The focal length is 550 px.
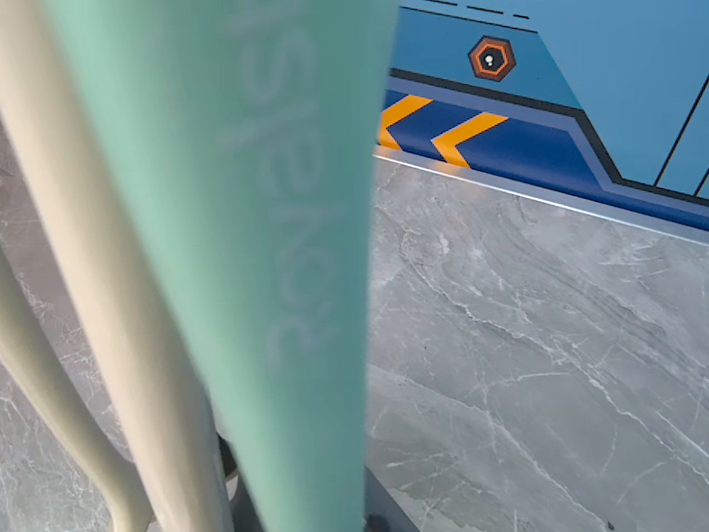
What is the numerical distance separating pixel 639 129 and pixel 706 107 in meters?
0.056

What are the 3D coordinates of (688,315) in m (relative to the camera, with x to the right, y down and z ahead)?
(0.288, 0.039, 0.494)

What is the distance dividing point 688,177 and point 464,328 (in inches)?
11.56

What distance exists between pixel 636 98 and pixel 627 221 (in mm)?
113

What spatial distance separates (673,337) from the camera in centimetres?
47.9

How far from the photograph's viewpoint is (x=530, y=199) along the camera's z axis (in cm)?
58.6

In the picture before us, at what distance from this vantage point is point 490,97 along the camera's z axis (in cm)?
58.2

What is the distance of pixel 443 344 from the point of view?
0.461 m

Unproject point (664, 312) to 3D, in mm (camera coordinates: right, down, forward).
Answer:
(268, 36, 494)

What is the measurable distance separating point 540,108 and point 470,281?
197mm

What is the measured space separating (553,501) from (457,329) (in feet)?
0.455

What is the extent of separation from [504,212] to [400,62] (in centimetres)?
18.7

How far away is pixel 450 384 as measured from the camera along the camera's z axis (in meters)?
0.437

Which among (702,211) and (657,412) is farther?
(702,211)

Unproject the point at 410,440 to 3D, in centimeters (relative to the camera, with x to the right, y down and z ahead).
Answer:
(3.9, 11.6, 40.5)

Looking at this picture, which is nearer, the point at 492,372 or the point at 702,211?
the point at 492,372

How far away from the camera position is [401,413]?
16.44 inches

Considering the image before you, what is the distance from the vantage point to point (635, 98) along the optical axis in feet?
1.745

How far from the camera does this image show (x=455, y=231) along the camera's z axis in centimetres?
54.8

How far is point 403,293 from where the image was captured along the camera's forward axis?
0.493 m

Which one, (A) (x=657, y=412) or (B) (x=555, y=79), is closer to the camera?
(A) (x=657, y=412)
